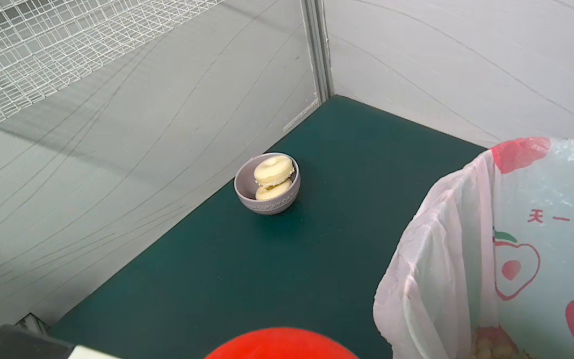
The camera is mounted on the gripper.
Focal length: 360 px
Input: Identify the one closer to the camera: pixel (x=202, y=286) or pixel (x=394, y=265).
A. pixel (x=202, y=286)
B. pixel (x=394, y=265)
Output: B
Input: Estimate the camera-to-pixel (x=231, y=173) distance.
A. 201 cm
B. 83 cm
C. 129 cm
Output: B
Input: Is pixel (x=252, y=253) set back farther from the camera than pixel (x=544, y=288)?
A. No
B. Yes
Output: B
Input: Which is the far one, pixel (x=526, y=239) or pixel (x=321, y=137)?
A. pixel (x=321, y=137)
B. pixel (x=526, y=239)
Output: A
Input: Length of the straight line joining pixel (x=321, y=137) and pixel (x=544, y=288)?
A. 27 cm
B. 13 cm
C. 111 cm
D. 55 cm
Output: D
